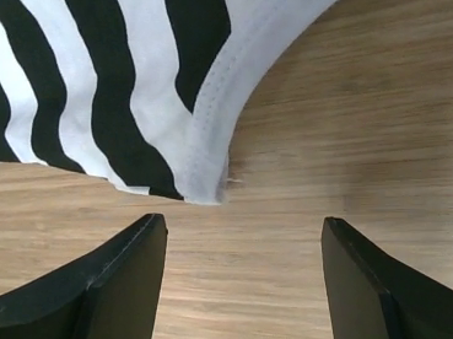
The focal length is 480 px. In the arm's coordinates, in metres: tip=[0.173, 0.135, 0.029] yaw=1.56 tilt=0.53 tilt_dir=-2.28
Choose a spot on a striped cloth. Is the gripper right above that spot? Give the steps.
Striped cloth: pixel (85, 22)
Going straight down, the gripper lands at: (264, 194)
Error right in the image ≈ -0.062 m
Error up in the image ≈ 0.052 m
Image right, in the arm's axes = (cos(yaw), sin(yaw)) = (cos(1.56), sin(1.56)) = (0.011, 1.000)
Image up, in the arm's axes = (-sin(yaw), cos(yaw)) = (-1.000, 0.011)
Move = error right * image right + error up * image up = -0.062 * (0.011, 1.000) + 0.052 * (-1.000, 0.011) = (-0.053, -0.061) m
New position = tip + move = (0.173, 0.135) + (-0.053, -0.061) = (0.120, 0.074) m
Distance to move = sqrt((-0.053)^2 + (-0.061)^2) = 0.081 m
Lined up (within 0.02 m)? 0.081 >= 0.02, so no
